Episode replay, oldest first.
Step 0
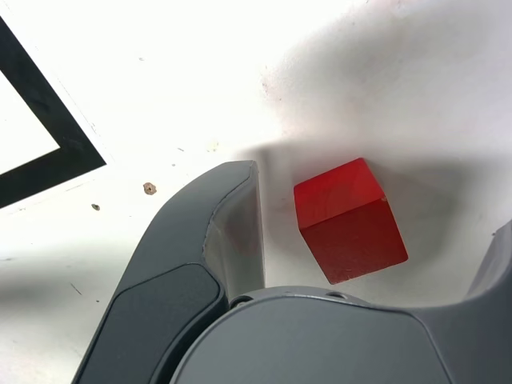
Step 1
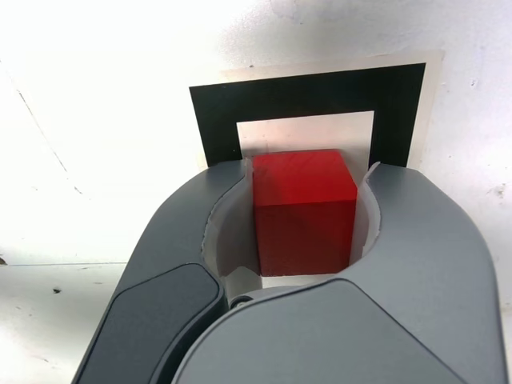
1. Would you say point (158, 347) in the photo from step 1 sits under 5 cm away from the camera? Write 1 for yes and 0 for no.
0
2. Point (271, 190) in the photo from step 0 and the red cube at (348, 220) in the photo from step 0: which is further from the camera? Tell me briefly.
Looks like point (271, 190) in the photo from step 0.
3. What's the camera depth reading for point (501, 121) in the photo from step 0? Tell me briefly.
Looks like 14.8 cm.
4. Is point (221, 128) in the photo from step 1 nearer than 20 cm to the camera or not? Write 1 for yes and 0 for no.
1
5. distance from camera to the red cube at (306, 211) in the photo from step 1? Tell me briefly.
I'd estimate 11.5 cm.
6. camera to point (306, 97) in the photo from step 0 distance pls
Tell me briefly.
Close to 14.8 cm.
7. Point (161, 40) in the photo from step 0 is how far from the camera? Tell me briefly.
Its depth is about 13.9 cm.
